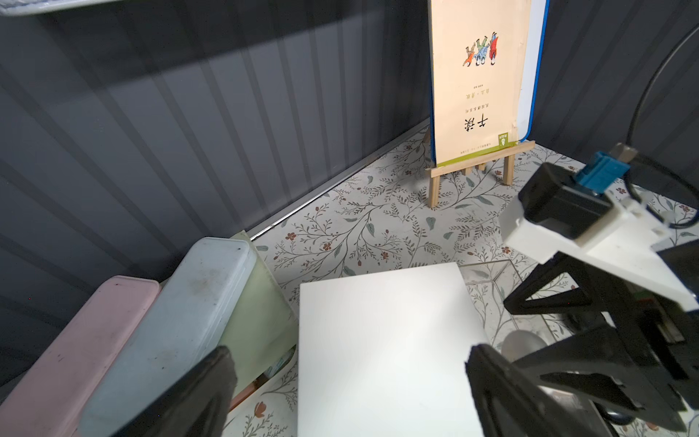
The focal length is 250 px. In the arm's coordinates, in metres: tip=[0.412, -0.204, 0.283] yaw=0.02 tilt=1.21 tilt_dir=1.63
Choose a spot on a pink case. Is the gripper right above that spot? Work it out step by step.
Pink case: pixel (91, 354)
Spot straight below the gripper: (364, 405)
Error right in the picture ~ -0.278 m
Error up in the picture ~ 0.046 m
Picture right, in the arm's axes = (cos(yaw), sin(yaw)) = (cos(0.02), sin(0.02)) = (1.000, 0.020)
Picture up, in the arm's axes = (-sin(yaw), cos(yaw)) = (-0.020, 1.000)
Move = error right * picture right + error up * picture up = -0.278 * (1.000, 0.020) + 0.046 * (-0.020, 1.000) = (-0.279, 0.040) m
New position = tip + move = (0.412, -0.204) + (-0.279, 0.040) = (0.133, -0.164) m
Length of the move = sqrt((-0.279)**2 + 0.040**2) = 0.282 m
Lined up (within 0.02 m)? 0.282 >= 0.02, so no
